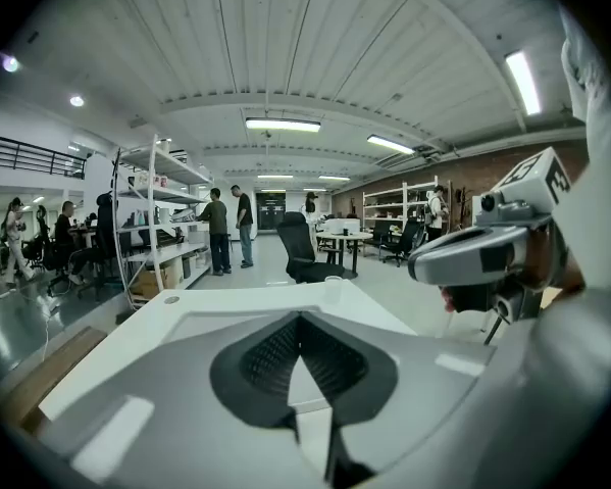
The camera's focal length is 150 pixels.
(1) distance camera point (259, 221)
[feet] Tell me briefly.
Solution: 15.8 feet or so.
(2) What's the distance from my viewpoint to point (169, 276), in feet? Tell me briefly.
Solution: 3.9 feet or so.
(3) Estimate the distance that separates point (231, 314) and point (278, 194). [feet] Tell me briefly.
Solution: I get 15.8 feet.
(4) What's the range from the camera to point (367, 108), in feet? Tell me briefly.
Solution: Somewhere near 5.4 feet.
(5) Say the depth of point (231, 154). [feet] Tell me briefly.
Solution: The camera is 9.1 feet from point (231, 154).
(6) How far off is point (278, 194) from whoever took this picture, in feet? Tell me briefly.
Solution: Maybe 15.6 feet.
